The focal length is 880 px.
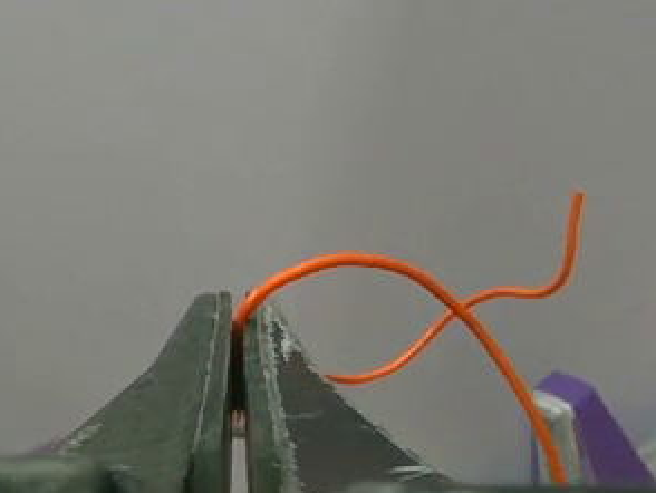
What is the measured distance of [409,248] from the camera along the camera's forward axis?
28.51 inches

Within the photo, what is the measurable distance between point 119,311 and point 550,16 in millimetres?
400

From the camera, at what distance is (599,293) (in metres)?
0.797

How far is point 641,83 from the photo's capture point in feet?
2.381

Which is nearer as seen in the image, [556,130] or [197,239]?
[197,239]

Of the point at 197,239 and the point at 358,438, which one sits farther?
the point at 197,239

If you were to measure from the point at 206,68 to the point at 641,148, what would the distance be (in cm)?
37.3

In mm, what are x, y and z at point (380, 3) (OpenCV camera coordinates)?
(37, -177, 637)

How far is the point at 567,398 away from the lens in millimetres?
633

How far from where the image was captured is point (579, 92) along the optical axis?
0.712 metres

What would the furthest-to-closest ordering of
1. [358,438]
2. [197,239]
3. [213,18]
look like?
[197,239]
[213,18]
[358,438]

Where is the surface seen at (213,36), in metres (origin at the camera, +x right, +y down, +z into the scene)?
(-0.082, -0.149, 0.611)

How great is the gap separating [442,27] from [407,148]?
0.311 feet

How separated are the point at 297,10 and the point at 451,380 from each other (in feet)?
1.165

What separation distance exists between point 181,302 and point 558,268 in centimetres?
32.5

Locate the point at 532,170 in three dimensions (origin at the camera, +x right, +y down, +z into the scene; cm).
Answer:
(16.4, -6.2, 72.9)

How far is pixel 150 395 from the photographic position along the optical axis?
96mm

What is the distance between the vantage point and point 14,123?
59.4 centimetres

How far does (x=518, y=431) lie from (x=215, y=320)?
74.0cm

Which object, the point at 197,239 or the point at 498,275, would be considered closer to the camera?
the point at 197,239

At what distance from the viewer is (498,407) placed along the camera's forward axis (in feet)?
2.671

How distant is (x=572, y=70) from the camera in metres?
0.703

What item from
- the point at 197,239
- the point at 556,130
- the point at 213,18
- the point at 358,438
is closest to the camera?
the point at 358,438
